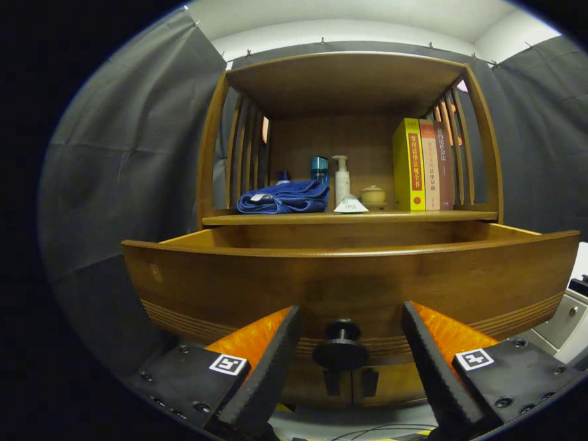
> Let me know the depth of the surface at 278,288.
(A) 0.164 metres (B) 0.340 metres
(A) 0.164 metres
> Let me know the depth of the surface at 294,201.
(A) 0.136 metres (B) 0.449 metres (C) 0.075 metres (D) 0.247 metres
(B) 0.449 metres
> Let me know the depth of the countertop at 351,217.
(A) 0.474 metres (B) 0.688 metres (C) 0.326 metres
(C) 0.326 metres
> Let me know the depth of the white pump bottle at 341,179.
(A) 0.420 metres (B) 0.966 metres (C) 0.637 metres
(C) 0.637 metres
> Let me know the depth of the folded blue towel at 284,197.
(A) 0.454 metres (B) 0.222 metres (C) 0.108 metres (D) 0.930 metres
(A) 0.454 metres
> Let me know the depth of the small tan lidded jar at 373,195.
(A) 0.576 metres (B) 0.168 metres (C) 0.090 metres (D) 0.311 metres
(A) 0.576 metres
